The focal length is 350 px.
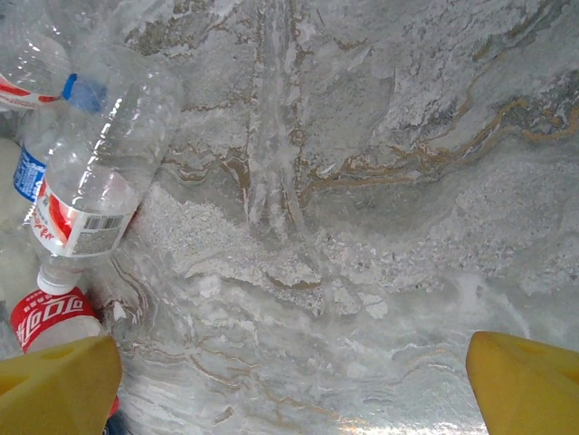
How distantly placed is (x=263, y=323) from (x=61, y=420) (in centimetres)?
15.9

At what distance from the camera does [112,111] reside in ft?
0.744

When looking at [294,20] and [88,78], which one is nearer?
[294,20]

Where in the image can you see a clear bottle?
(109, 154)

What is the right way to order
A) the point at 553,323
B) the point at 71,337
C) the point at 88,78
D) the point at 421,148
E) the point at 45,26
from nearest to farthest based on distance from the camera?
the point at 553,323 < the point at 421,148 < the point at 88,78 < the point at 45,26 < the point at 71,337

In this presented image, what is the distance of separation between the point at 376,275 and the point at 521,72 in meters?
0.108

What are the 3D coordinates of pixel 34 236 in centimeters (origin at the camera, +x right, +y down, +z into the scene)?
(-20.4, 1.5, 27.9)

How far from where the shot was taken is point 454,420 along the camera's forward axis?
0.526 ft

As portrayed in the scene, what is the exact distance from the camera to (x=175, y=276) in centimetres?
27.7

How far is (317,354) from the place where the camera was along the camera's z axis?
0.202m

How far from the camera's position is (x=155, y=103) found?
243mm

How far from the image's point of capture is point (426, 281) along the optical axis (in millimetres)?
166

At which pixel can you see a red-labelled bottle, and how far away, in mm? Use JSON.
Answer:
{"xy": [50, 317], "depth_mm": 308}

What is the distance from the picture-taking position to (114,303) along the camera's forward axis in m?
0.333

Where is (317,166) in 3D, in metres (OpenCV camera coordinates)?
(0.015, -0.029, 0.198)

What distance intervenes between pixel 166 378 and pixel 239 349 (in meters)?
0.094

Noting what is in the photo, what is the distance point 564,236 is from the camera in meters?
0.135

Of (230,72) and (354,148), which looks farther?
(230,72)

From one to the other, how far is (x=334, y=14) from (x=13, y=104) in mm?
360
